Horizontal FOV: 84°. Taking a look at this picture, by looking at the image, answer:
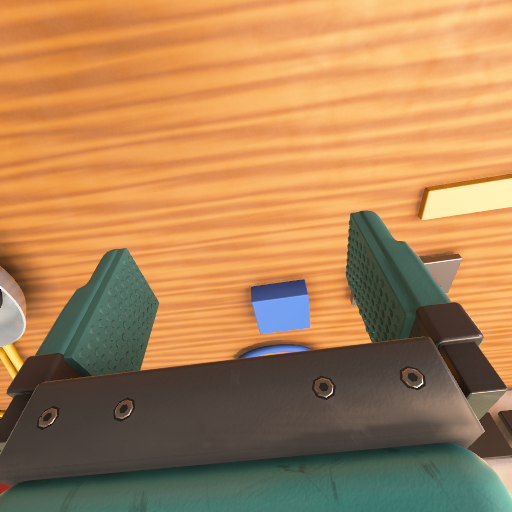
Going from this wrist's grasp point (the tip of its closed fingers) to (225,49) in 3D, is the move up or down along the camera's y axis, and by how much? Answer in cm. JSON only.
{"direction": "up", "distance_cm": 19.5}

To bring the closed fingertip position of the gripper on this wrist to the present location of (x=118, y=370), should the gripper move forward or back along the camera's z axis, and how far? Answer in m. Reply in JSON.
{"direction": "back", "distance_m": 0.028}

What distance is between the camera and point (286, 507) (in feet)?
0.15

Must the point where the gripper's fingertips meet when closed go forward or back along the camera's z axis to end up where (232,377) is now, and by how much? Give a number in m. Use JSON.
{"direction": "back", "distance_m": 0.068}

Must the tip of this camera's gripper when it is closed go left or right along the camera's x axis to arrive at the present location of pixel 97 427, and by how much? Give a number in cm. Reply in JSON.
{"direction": "left", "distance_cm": 2.8}

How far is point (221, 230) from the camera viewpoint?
39.6 cm

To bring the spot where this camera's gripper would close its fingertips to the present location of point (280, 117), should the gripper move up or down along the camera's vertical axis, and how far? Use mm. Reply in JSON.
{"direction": "up", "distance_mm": 151}

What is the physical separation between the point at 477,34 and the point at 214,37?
0.24m

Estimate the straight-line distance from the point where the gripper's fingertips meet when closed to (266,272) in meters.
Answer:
0.32

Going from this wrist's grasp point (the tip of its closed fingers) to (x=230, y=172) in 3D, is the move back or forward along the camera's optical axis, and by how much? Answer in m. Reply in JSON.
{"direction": "forward", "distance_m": 0.210}

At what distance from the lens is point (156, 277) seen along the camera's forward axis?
1.480 feet

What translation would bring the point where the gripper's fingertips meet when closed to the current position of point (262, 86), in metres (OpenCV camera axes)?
(0.012, -0.173, 0.152)

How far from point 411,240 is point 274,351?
1.060 feet

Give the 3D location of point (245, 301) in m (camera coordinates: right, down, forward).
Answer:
(-0.018, 0.080, 0.497)

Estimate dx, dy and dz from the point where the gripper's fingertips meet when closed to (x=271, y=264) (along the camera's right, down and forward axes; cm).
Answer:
(3.0, 1.0, 31.1)

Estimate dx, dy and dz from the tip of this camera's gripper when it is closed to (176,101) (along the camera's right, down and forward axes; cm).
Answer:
(-7.5, -16.1, 15.8)

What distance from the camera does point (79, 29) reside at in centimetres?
25.0

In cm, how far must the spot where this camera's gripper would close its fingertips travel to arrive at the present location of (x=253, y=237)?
27.7

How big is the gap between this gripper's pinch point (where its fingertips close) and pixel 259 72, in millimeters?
233

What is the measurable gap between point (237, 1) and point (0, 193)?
34.6 cm
